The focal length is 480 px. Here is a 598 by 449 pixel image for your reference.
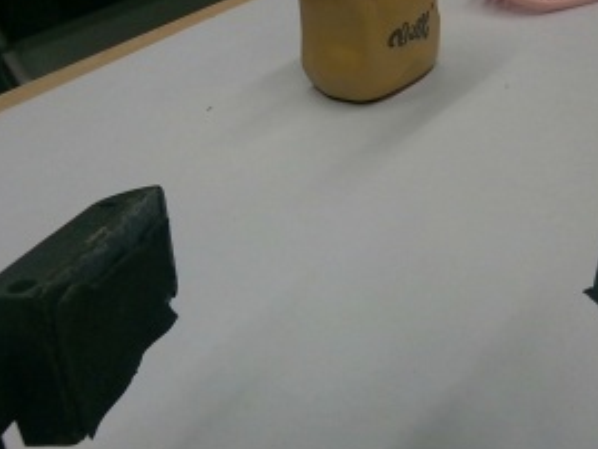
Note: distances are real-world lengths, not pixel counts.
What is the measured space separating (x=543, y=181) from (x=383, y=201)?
0.069 m

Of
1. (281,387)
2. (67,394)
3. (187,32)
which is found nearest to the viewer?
(67,394)

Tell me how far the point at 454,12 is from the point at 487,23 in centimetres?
3.7

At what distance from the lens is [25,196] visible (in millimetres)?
269

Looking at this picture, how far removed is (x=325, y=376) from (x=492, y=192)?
0.107 metres

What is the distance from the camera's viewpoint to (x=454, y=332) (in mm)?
152

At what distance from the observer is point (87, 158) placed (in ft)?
0.948

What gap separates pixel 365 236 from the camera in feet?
0.638

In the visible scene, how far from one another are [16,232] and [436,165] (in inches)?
7.96

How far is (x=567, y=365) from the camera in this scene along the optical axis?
13.5 cm

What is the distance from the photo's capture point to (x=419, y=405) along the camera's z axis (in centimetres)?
13.7

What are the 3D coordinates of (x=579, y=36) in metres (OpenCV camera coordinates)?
(0.179, -0.120, 0.291)

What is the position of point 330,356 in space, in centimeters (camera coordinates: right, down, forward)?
(1.0, 4.3, 15.6)

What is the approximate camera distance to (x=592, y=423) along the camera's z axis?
0.400ft

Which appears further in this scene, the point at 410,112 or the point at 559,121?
the point at 410,112

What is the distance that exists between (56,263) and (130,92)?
307mm

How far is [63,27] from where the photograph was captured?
5.124ft

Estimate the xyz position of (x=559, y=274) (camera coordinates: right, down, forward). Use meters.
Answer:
(0.091, 0.018, 0.160)

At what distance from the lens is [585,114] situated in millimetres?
226

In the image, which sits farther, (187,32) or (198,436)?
(187,32)

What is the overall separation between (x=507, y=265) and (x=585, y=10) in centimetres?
25.8

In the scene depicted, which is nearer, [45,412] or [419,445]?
[45,412]

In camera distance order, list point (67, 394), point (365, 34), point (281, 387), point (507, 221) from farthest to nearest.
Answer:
point (365, 34), point (507, 221), point (281, 387), point (67, 394)
